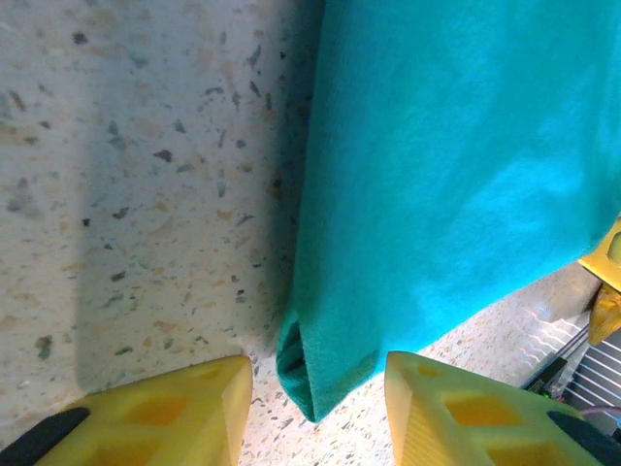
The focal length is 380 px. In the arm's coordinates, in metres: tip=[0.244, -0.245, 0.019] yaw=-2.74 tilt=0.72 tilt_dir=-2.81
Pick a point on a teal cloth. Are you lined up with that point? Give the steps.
Teal cloth: at (464, 150)
Spot straight below the gripper: (315, 371)
Offset right in the picture ≈ 0.042 m
Offset up in the picture ≈ 0.048 m
Picture right, in the arm's axes = (cos(yaw), sin(yaw)) = (cos(-2.74), sin(-2.74)) = (-0.920, -0.391)
Picture up, in the arm's axes = (-sin(yaw), cos(yaw)) = (0.391, -0.920)
Move = offset right · picture right + offset up · picture up = 0.042 · (-0.920, -0.391) + 0.048 · (0.391, -0.920) = (-0.020, -0.061) m
Target = tip + move = (0.244, -0.245) + (-0.020, -0.061) = (0.224, -0.306) m
Distance to move = √((-0.020)² + (-0.061)²) = 0.064 m
Lined up (within 0.02 m)? 0.064 ≥ 0.02, so no
